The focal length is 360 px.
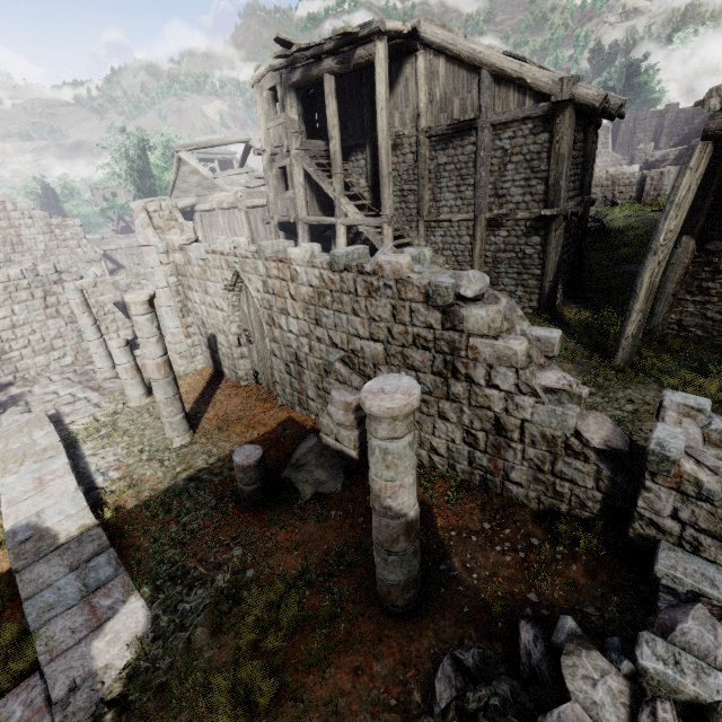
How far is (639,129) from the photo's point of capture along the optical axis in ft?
153

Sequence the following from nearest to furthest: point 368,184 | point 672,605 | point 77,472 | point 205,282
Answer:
point 672,605 → point 77,472 → point 205,282 → point 368,184

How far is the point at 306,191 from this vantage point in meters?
15.5

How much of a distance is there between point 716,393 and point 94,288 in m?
20.6

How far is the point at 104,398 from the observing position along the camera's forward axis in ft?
40.0

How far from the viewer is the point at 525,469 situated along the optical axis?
5.67 meters

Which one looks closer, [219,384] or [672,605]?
[672,605]

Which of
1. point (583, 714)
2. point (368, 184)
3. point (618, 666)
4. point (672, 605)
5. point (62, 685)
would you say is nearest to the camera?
point (583, 714)

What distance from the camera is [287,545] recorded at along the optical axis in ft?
19.8

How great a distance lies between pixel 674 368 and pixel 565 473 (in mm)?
5734

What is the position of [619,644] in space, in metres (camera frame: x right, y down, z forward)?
(2.63, 2.88, 3.67)

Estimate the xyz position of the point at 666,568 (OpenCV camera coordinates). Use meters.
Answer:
(3.35, 2.27, 3.96)

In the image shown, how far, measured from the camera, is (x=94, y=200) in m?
44.5

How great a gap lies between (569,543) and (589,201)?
14.6 meters

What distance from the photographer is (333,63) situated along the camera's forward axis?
1216 cm

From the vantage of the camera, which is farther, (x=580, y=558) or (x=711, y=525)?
(x=580, y=558)

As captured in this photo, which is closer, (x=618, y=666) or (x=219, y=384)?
(x=618, y=666)

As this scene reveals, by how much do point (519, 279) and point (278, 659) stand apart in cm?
1250

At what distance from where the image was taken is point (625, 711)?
9.87 feet

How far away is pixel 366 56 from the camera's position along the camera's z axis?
1139 centimetres

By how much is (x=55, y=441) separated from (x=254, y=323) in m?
5.91

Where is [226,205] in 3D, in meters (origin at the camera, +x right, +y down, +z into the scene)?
(-7.56, -8.69, 20.23)

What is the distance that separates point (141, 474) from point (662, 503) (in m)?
9.57
